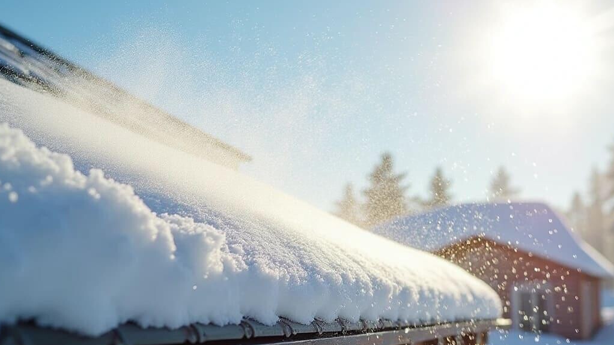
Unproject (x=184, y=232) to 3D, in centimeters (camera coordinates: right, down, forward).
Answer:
(-48, 24, 192)

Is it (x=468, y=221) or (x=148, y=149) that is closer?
(x=148, y=149)

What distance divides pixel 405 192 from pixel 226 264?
110ft

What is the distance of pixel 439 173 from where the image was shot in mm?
36306

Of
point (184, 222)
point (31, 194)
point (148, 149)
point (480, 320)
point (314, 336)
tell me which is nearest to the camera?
point (31, 194)

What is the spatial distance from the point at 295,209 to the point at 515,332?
15950mm

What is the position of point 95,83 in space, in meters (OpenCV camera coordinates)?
(-2.75, -1.16, 6.40)

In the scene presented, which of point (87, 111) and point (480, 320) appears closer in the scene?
point (87, 111)

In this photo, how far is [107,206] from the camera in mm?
1498

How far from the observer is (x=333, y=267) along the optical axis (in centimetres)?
290

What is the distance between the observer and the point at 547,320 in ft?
59.6

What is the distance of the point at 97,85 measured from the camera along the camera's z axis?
6399mm

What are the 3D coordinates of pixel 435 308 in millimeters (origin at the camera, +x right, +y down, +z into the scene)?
(1265, 1333, 4651)

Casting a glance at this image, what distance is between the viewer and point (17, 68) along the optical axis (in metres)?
4.96

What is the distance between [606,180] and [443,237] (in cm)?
3305

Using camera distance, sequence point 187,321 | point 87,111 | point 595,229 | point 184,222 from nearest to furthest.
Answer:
point 187,321 → point 184,222 → point 87,111 → point 595,229

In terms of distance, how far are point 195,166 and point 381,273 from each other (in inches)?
77.0

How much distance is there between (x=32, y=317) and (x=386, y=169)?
2972cm

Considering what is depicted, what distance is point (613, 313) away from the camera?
2911 centimetres

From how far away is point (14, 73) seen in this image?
479 centimetres

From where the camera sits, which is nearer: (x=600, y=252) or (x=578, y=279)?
(x=578, y=279)

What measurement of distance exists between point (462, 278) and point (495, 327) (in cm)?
116

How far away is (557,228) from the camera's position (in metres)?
23.3
